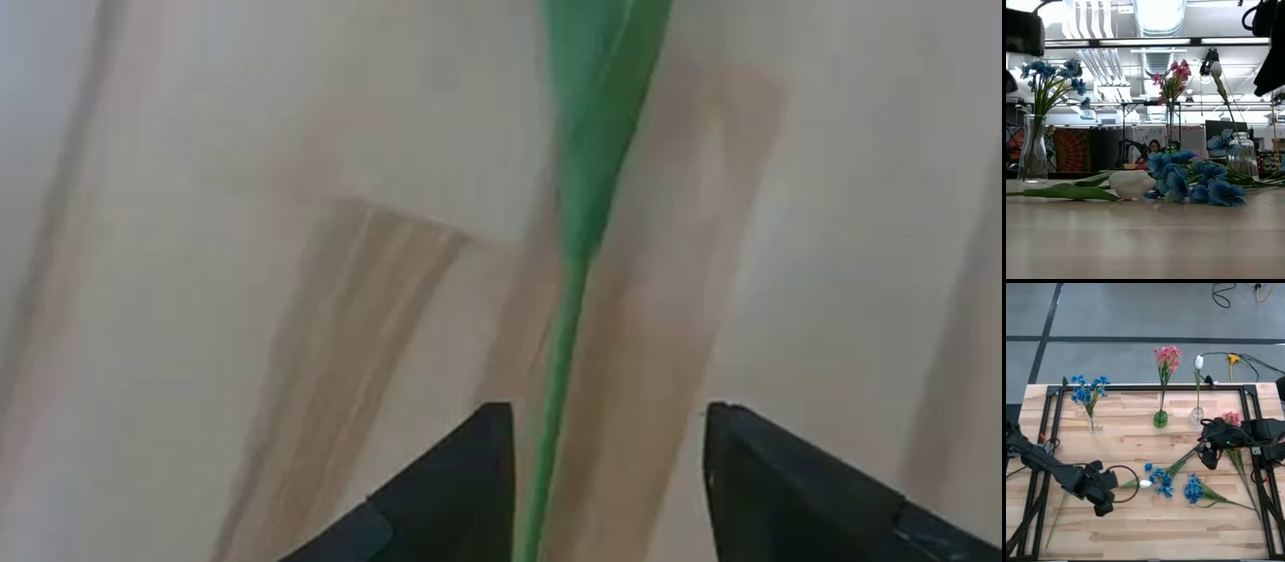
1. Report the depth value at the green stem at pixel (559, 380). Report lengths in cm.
Looking through the camera, the green stem at pixel (559, 380) is about 15.8cm away.
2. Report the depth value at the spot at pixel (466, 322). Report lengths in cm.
Looking through the camera, the spot at pixel (466, 322) is about 16.1cm away.
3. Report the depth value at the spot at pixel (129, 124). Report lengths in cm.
Looking through the camera, the spot at pixel (129, 124) is about 17.0cm away.
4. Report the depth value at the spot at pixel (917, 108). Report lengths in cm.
Looking through the camera, the spot at pixel (917, 108) is about 15.2cm away.
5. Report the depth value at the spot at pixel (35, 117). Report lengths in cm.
Looking through the camera, the spot at pixel (35, 117) is about 17.3cm away.
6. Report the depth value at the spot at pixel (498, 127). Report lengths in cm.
Looking through the camera, the spot at pixel (498, 127) is about 16.1cm away.
